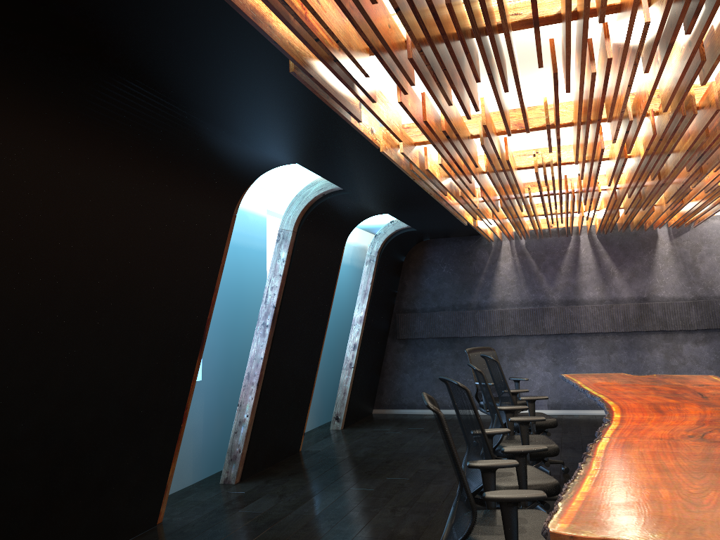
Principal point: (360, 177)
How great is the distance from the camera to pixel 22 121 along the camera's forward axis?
340 centimetres

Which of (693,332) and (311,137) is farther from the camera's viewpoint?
(693,332)

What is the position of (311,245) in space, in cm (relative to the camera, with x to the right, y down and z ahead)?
(-59, 81, 739)

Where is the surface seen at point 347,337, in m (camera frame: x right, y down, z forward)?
(-0.23, 3.04, 11.74)

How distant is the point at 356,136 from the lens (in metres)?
4.82

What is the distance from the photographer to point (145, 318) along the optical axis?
185 inches

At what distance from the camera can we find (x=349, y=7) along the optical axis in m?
2.64

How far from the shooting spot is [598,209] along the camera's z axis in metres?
9.08

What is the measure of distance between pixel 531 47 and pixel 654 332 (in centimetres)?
732

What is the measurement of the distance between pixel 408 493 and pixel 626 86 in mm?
4364

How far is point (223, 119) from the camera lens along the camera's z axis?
170 inches

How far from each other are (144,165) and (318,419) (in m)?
6.97

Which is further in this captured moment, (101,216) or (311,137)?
(311,137)

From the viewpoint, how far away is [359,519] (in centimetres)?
520

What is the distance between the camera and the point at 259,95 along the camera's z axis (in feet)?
12.8

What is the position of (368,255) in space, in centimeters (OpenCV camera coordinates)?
(14, 127, 1004)

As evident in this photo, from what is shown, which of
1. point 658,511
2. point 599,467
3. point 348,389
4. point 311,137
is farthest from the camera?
point 348,389

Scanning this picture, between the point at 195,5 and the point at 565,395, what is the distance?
956 centimetres

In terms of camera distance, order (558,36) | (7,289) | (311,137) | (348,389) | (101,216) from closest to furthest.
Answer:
(7,289), (101,216), (558,36), (311,137), (348,389)

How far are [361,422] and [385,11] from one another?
8.68 metres

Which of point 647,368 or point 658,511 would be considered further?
point 647,368

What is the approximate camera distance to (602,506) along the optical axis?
263 cm

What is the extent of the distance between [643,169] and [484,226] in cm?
407
